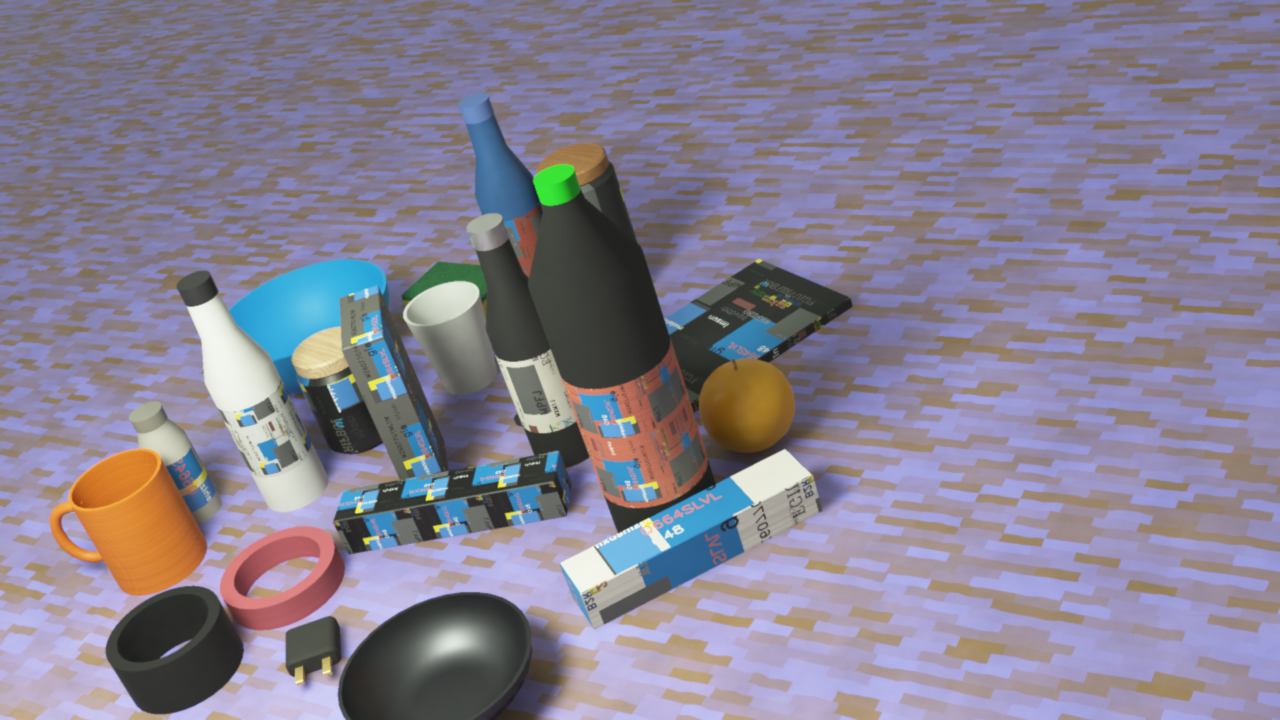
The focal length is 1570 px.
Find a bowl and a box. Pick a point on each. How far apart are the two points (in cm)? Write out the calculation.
Bowl: at (440, 661), depth ≈ 118.7 cm
Box: at (454, 503), depth ≈ 130.0 cm
Gap in the image plane ≈ 10.9 cm
Depth gap = 130.0 - 118.7 = 11.3 cm
Total distance = √(gap in the image plane² + depth gap²) = √(10.9² + 11.3²) = 15.7 cm
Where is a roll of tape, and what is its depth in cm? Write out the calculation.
Location: (294, 597)
Opposite edges: (227, 605), (337, 550)
Apparent span = √((337 - 227)² + (605 - 550)²) = 123 px
Real span ≈ 9.8 cm
Distance = focal length · real span / apparent span = 1570 · 9.8 / 123 = 125.1 cm
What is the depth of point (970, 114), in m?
1.697
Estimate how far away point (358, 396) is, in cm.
143.4
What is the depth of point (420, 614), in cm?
119.6
